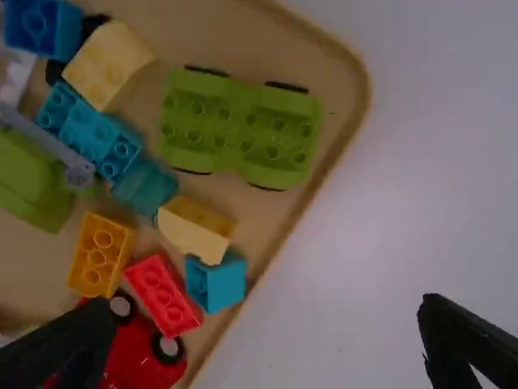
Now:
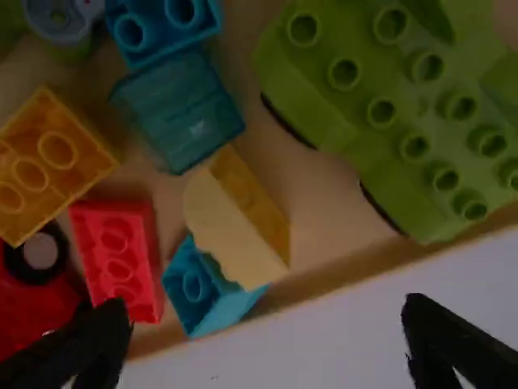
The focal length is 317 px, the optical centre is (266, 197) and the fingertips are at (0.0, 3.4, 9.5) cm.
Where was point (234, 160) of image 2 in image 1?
[185, 202]
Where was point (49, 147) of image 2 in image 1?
[99, 239]
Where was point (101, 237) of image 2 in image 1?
[145, 281]
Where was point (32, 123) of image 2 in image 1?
[89, 232]
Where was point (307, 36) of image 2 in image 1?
[171, 131]
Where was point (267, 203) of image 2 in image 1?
[215, 216]
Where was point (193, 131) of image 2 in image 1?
[155, 197]
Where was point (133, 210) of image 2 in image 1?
[153, 256]
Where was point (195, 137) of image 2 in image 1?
[159, 200]
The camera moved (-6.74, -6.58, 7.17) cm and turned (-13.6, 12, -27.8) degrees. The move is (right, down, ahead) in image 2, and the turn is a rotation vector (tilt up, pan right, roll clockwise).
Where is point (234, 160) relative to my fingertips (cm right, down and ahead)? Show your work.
Match in image 1: (185, 202)
Lens distortion: small
With the camera's turn undone = (185, 202) rotated by (13.6, -12, 27.8) degrees = (134, 65)
Parallax in x = 134 - 234 = -100 px
Pixels from centre = 134 - 266 = -132 px
Depth = (focal length × move right - pixels from centre × move ahead) / parallax = (317 × (-6.74) - (-132) × 7.17) / (-100) = (-2136.58 - (-946.44)) / (-100) = -1190.14 / (-100) = 11.9 cm
Right of the camera = (x - centre x) × depth / focal length = (234 - 266) × 11.9 / 317 = -1.2 cm
Down from the camera = (y - centre y) × depth / focal length = (160 - 197) × 11.9 / 317 = -1.4 cm
Offset = (right, down, depth) - fingertips = (-1.2, -1.4, 11.9) - (0.0, 3.4, 9.5) = (-1.2, -4.8, 2.4) cm
Between the fingers? no
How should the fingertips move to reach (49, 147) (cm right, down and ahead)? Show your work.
Match in image 1: (99, 239)
Lens distortion: small
With the camera's turn undone = (99, 239) rotated by (13.6, -12, 27.8) degrees = (17, 50)
Parallax in y = 50 - 147 = -97 px
Pixels from centre = 50 - 197 = -147 px
Depth = (focal length × move down - pixels from centre × move ahead) / parallax = (317 × (-6.58) - (-147) × 7.17) / (-97) = (-2085.86 - (-1053.99)) / (-97) = -1031.87 / (-97) = 10.6 cm
Right of the camera = (x - centre x) × depth / focal length = (49 - 266) × 10.6 / 317 = -7.3 cm
Down from the camera = (y - centre y) × depth / focal length = (147 - 197) × 10.6 / 317 = -1.7 cm
Offset = (right, down, depth) - fingertips = (-7.3, -1.7, 10.6) - (0.0, 3.4, 9.5) = (-7.3, -5.1, 1.1) cm
Between the fingers? no
